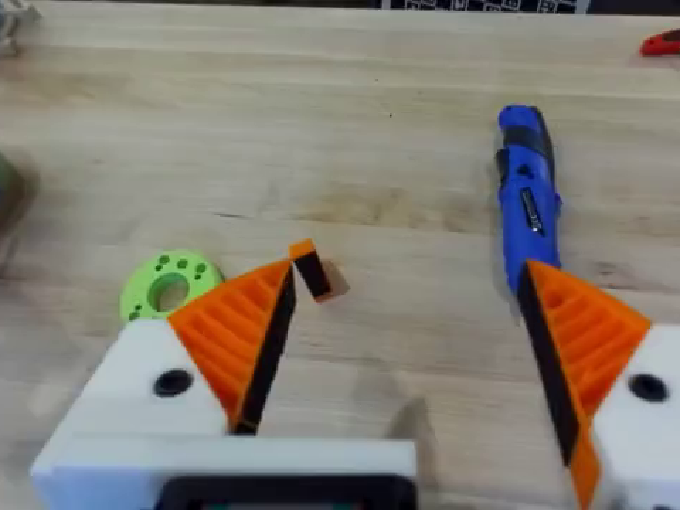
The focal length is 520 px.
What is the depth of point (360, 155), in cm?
55.0
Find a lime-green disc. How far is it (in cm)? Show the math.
Position in the image: (180, 267)
Edges: (121, 309), (205, 259)
Size in pixels = √((205 - 121)² + (309 - 259)²) = 98 px
Physical size ≈ 8.4 cm
Depth = focal length · physical size / size in pixels = 520 · 8.4 / 98 = 44.6 cm
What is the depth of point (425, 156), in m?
0.543
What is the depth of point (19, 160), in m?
0.579
